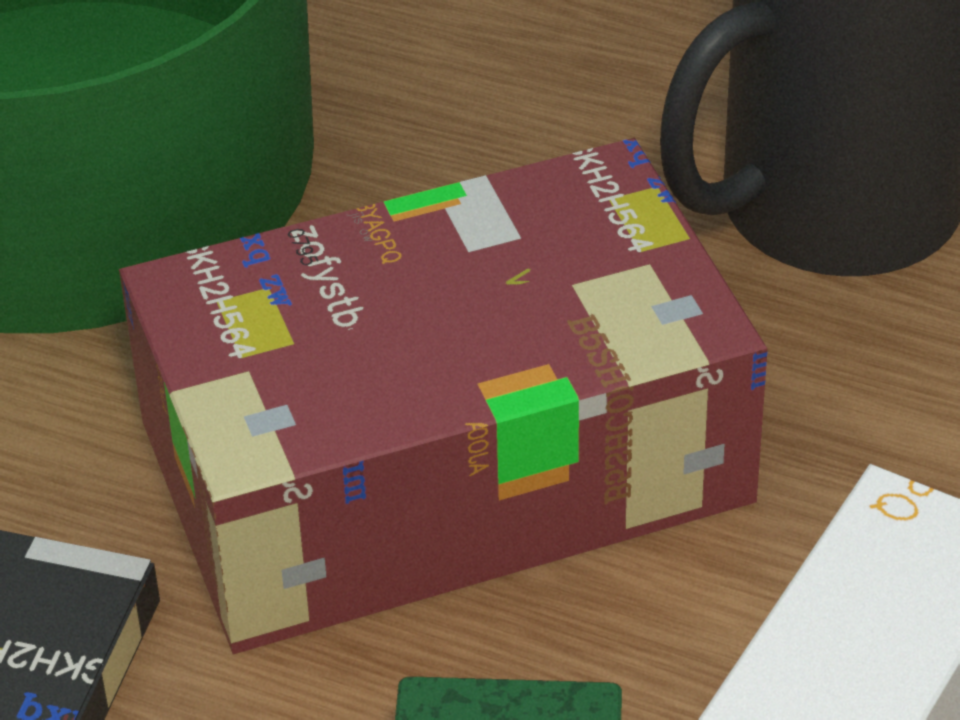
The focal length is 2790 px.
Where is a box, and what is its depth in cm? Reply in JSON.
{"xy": [443, 390], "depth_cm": 74.8}
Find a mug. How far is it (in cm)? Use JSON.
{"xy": [828, 130], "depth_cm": 83.0}
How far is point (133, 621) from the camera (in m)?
0.761
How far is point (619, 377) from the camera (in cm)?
75.0
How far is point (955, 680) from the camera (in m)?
0.528
